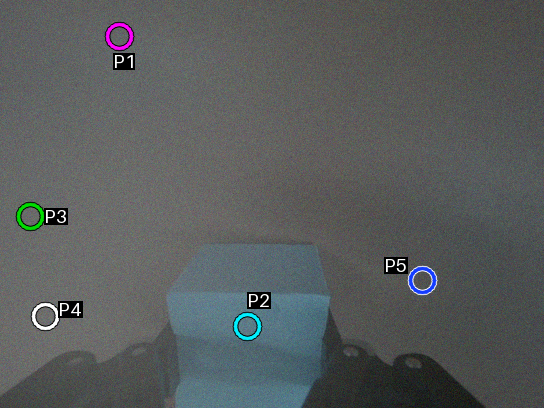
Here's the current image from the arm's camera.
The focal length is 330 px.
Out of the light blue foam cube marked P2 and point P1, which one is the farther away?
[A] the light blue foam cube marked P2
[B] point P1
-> B
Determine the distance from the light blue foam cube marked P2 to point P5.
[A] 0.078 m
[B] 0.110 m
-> B
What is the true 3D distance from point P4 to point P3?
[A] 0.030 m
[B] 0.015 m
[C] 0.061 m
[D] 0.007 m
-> C
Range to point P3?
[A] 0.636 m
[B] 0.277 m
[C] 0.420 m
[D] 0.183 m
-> D
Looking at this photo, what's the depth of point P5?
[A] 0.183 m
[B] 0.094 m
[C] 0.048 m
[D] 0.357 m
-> A
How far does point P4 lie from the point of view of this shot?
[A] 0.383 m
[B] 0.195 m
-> B
